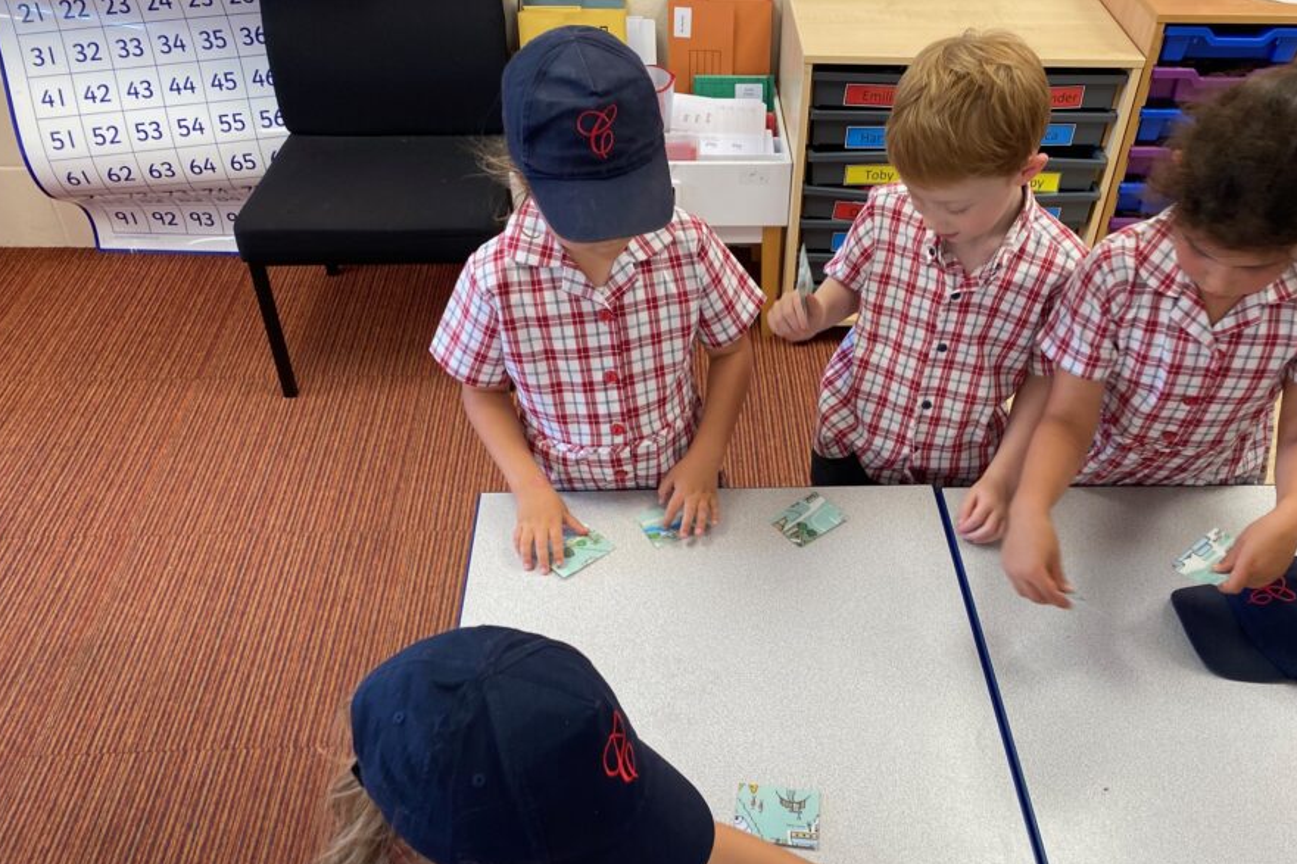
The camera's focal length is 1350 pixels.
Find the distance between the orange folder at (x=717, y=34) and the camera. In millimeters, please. 2778 millimeters
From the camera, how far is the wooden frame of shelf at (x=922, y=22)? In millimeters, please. 2585 millimeters
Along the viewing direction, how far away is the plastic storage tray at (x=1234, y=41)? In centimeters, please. 248.4 centimeters
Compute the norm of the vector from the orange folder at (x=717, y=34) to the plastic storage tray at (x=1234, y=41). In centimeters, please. 100.3 centimeters
